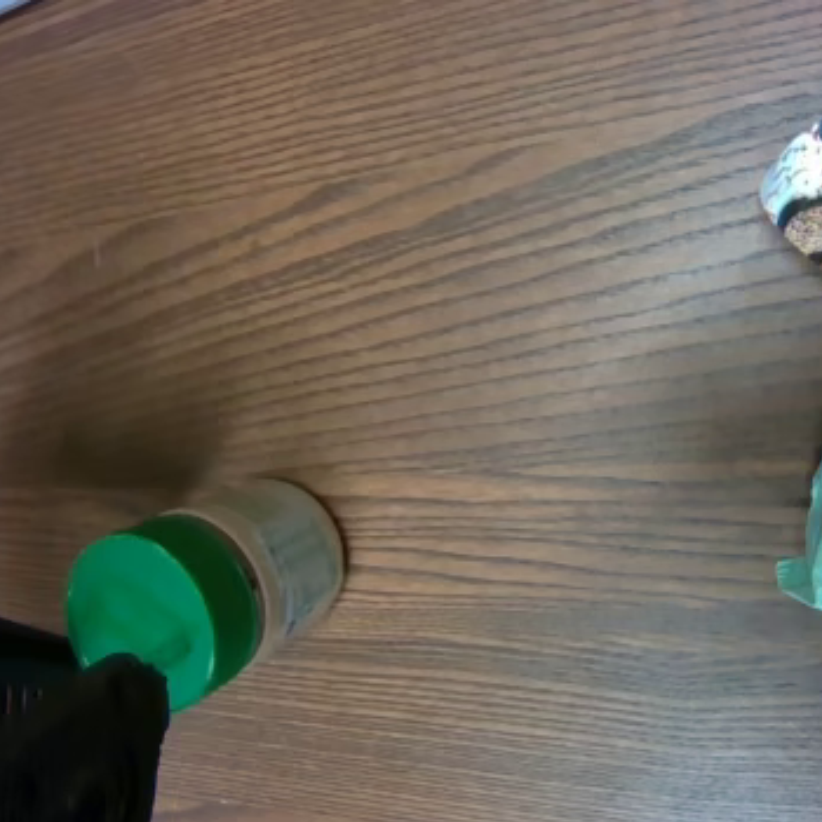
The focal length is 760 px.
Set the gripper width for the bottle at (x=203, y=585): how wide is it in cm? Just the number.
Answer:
5.8
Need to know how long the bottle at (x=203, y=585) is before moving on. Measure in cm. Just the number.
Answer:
10.2
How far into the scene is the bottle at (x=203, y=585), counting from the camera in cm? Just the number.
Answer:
23.3
